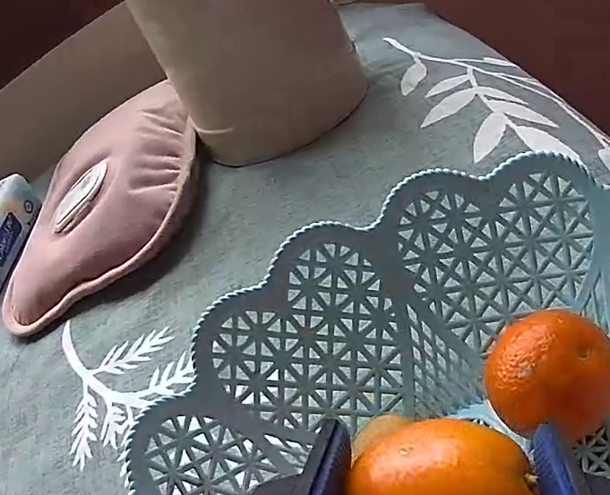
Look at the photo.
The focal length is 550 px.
the spot at (303, 358) vs the spot at (343, 87), which is further away The spot at (343, 87).
Calculate the distance from the spot at (367, 259) to the spot at (303, 358). About 4.0 cm.
Find which of the spot at (356, 336) and the spot at (595, 173) lies farther from the camera. The spot at (595, 173).
Camera distance of the spot at (0, 388)? About 31.3 cm.
In this picture, how far from the camera is the spot at (530, 219)? About 16.8 cm.
Distance of the spot at (356, 336) relative to the spot at (530, 219)? About 7.1 cm.
What depth does the camera see the spot at (367, 259) at? About 18.5 cm.
